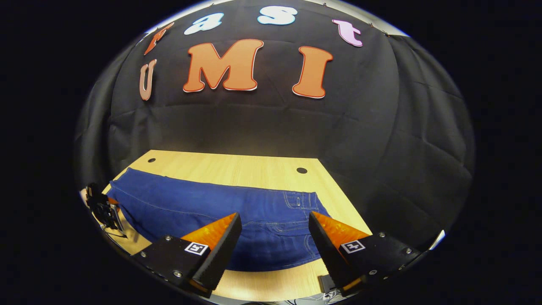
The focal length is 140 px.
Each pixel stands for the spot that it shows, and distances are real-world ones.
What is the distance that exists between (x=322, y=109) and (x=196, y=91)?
1.825 feet

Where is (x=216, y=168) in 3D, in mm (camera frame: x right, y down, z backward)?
(-240, 61, -551)

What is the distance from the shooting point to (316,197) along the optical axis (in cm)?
44.2

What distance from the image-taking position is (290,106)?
0.534 m

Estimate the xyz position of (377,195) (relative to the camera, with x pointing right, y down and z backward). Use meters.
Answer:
(0.566, 0.243, -0.535)

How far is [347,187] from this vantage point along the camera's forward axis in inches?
26.99

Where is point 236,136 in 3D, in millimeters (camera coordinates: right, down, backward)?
(-158, -99, -596)

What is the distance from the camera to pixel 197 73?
1.320 feet

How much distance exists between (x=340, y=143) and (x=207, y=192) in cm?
64.6

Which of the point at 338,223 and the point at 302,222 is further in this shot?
the point at 302,222

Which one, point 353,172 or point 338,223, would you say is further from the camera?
point 353,172

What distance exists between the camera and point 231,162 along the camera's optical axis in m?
0.612

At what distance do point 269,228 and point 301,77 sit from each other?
0.611 m

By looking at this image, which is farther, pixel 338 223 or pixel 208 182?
pixel 208 182

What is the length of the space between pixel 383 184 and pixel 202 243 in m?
0.782

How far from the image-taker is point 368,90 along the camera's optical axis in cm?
47.6

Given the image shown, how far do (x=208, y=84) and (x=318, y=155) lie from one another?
2.144ft

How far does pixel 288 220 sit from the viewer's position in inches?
12.90

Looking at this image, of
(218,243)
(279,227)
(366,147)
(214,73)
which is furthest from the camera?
(366,147)

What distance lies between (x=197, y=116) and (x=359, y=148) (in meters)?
0.808

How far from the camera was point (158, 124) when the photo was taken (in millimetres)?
503

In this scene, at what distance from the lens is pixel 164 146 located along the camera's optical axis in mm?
574

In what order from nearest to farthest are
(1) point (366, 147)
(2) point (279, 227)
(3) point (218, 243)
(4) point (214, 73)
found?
(3) point (218, 243) < (2) point (279, 227) < (4) point (214, 73) < (1) point (366, 147)
